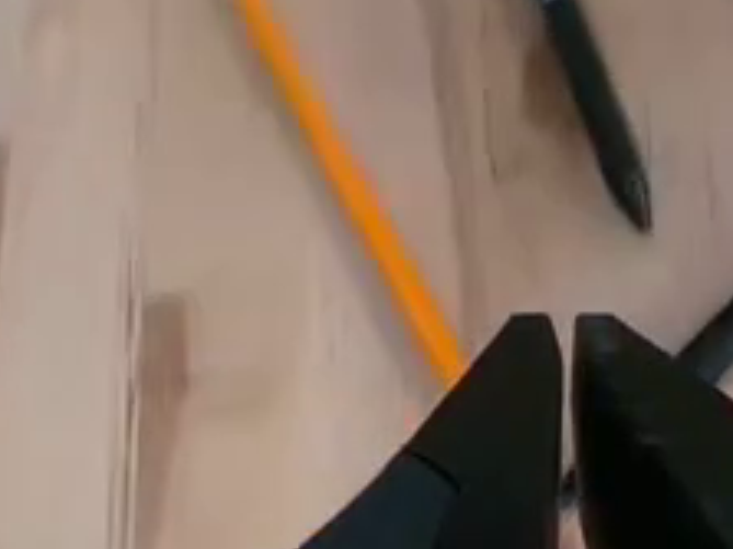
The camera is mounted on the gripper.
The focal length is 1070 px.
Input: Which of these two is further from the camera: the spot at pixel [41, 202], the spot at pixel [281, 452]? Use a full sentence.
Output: Of the spot at pixel [41, 202] and the spot at pixel [281, 452], the more distant from the viewpoint is the spot at pixel [41, 202].
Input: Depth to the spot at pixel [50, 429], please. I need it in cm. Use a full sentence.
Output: The spot at pixel [50, 429] is at a depth of 26.9 cm.
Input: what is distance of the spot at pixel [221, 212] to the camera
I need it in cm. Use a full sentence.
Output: Seen from the camera, the spot at pixel [221, 212] lies at a depth of 27.3 cm.
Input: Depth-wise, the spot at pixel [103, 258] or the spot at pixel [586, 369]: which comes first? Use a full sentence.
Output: Between the spot at pixel [103, 258] and the spot at pixel [586, 369], the one that comes first in depth is the spot at pixel [586, 369].
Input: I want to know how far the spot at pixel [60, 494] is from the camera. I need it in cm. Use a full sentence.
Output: From where the picture was taken, the spot at pixel [60, 494] is about 26.2 cm away.
